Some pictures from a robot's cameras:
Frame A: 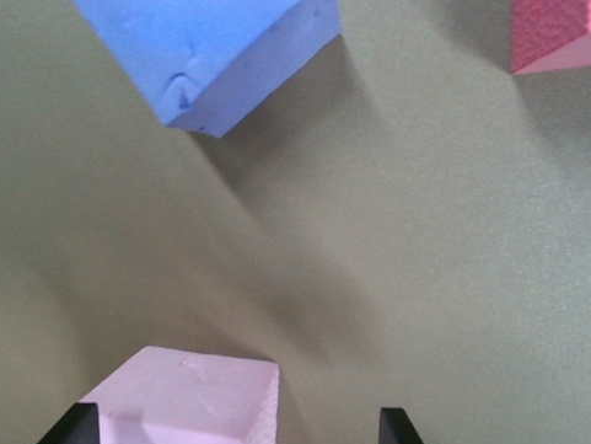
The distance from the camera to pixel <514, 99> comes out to 179 mm.
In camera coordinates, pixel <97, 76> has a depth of 199 mm.
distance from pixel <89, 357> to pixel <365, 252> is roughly 137 mm
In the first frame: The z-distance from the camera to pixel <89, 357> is 216 mm.
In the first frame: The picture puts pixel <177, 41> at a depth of 133 mm.
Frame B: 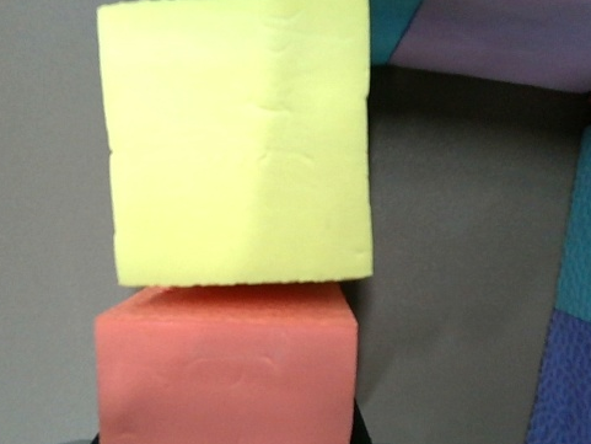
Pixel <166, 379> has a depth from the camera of 103 mm.
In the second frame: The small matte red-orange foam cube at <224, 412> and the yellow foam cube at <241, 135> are 61 mm apart.
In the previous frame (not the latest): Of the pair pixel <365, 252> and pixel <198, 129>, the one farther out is pixel <365, 252>.
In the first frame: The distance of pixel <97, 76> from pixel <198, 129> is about 68 mm.
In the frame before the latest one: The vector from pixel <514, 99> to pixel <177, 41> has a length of 121 mm.
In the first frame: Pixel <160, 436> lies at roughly 148 mm from the camera.
